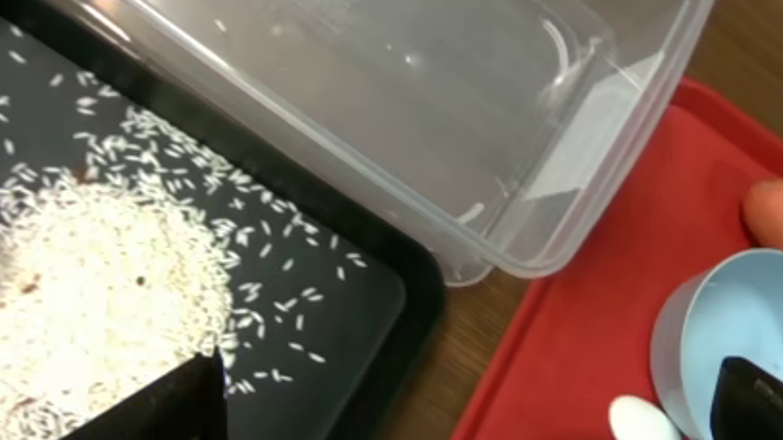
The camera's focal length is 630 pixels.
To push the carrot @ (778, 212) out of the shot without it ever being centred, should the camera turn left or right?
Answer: left
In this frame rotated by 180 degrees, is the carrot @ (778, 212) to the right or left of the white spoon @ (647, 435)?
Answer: left
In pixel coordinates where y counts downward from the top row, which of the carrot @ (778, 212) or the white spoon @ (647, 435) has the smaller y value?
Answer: the carrot
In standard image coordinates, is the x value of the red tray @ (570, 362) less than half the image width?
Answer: no
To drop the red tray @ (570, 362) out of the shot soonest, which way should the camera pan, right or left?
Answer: left
